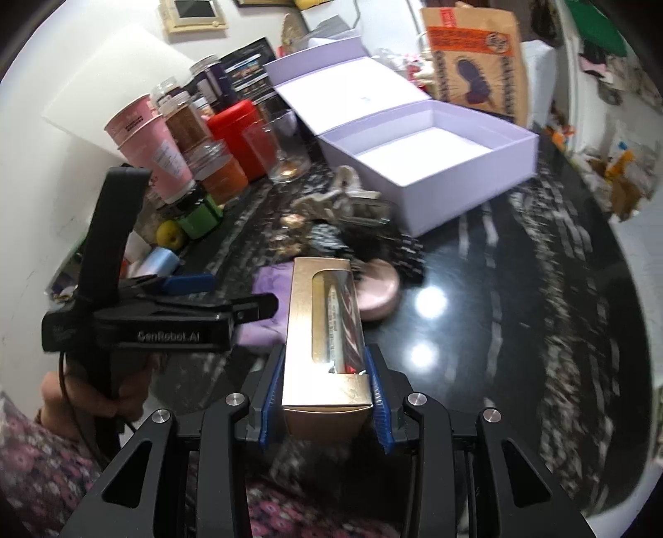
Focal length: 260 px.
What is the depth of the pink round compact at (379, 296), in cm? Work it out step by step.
Actual size ≈ 4.7 cm
Edge pixels: (374, 259), (383, 319)
Size in pixels = sqrt((383 - 374)^2 + (319 - 259)^2) = 61 px
Depth = focal length * actual size / size in pixels = 260 * 4.7 / 61 = 20.0 cm
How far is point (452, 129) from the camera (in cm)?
33.7
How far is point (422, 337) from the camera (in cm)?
17.4
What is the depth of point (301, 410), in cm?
8.8
